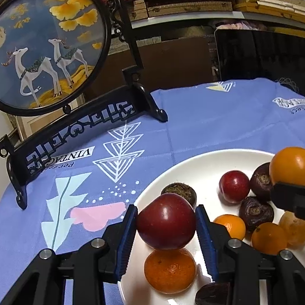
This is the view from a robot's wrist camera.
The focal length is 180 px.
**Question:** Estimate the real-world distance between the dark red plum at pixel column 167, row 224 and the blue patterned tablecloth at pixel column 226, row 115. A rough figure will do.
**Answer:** 34cm

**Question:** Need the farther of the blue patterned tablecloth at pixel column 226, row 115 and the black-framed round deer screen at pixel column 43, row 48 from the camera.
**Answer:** The blue patterned tablecloth

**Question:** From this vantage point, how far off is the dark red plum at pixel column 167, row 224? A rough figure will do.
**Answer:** 10cm

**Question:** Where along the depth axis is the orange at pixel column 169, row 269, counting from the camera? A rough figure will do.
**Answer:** 12cm

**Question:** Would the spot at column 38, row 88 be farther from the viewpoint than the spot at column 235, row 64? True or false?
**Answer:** False

